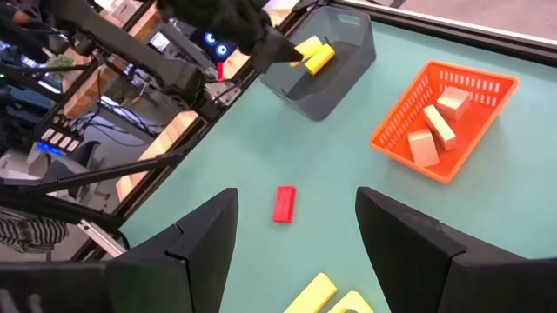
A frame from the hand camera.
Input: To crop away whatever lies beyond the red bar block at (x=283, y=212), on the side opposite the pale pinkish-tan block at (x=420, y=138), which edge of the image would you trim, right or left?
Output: left
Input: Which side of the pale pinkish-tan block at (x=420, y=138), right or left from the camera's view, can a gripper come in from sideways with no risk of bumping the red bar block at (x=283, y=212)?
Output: right
